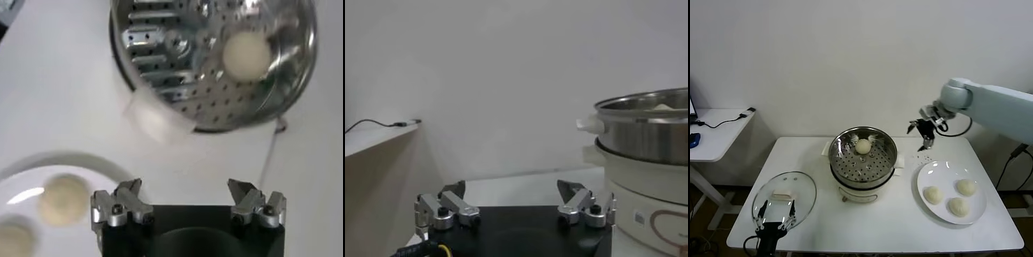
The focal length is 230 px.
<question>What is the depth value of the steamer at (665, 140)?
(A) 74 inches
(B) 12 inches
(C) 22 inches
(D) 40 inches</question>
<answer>B</answer>
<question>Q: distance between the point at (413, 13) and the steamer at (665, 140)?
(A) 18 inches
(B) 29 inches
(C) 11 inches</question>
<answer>B</answer>
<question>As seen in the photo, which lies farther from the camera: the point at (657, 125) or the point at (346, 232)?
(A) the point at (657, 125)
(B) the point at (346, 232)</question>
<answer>B</answer>
